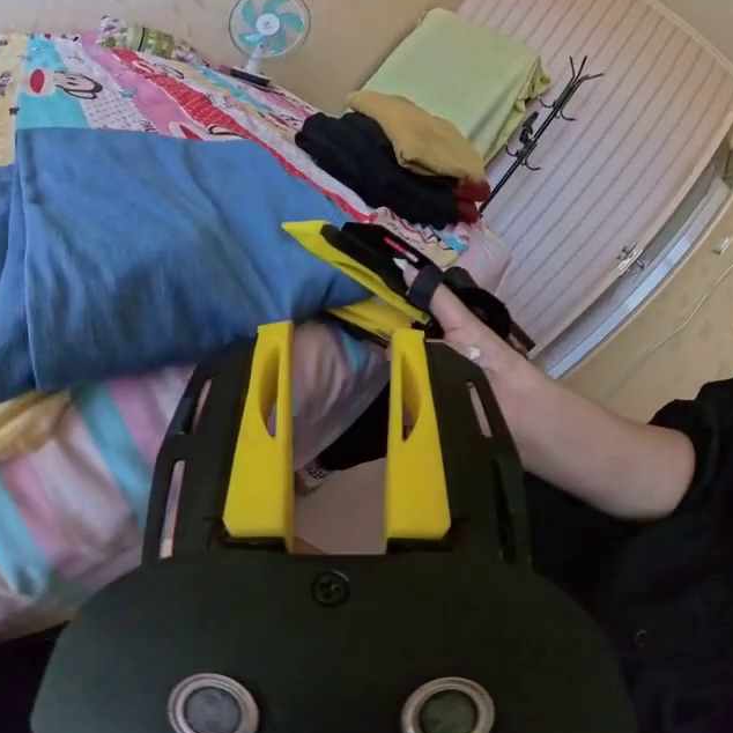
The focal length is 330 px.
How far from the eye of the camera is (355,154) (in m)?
0.617

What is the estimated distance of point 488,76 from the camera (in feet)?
4.925

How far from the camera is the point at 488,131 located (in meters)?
1.705

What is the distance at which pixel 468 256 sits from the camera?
2.311ft

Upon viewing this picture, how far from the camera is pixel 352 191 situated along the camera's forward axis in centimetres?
57.4
